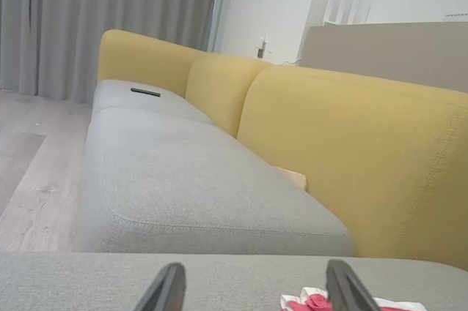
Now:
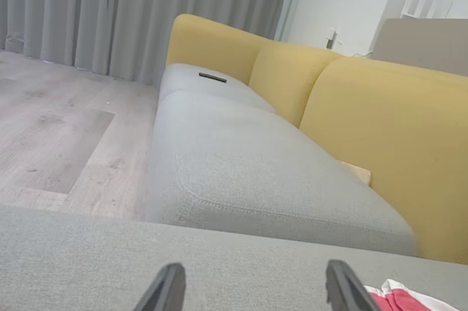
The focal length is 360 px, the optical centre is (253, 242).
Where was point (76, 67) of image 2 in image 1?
[1, 89]
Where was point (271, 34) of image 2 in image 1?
[203, 46]
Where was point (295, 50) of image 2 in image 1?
[226, 61]
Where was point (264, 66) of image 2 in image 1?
[198, 78]
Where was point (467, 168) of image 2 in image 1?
[391, 166]
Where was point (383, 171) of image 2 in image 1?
[317, 175]
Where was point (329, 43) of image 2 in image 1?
[260, 52]
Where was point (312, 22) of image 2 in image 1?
[242, 32]
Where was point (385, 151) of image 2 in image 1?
[317, 155]
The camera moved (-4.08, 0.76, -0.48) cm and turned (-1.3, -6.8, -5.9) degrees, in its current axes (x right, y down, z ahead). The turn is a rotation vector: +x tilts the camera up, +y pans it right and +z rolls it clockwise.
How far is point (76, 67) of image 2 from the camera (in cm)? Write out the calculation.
Match in image 1: (1, 89)
Lens distortion: too large to triangulate
Depth by eye ≈ 320.3 cm
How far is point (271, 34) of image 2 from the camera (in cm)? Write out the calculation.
Match in image 1: (203, 46)
Lens distortion: small
Corrected for the turn = (203, 46) rotated by (1.3, 6.8, 5.9) degrees = (267, 35)
Disparity in x = 267 − 271 = -4 px, too small to triangulate
Depth by eye ≈ 342.3 cm
